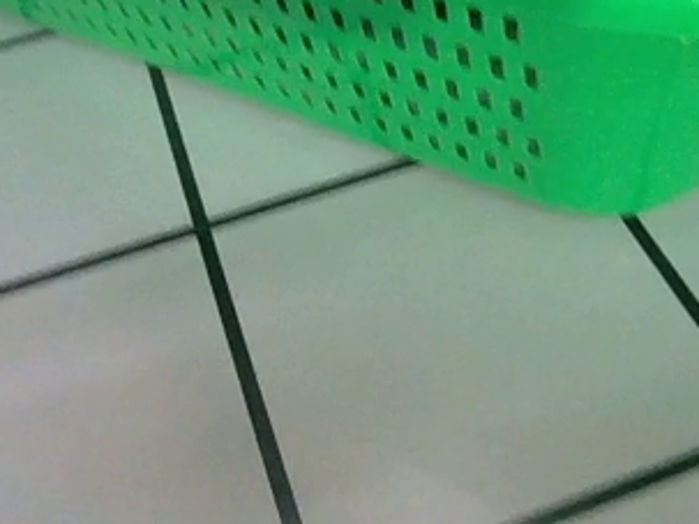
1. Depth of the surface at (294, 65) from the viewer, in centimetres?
roughly 21.9 cm
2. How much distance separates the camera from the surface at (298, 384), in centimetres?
roughly 20.3 cm
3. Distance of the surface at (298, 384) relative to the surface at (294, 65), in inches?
roughly 3.0 in
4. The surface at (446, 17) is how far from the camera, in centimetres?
roughly 17.1 cm
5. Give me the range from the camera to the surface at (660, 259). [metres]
roughly 0.214 m
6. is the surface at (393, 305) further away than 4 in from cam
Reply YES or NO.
YES
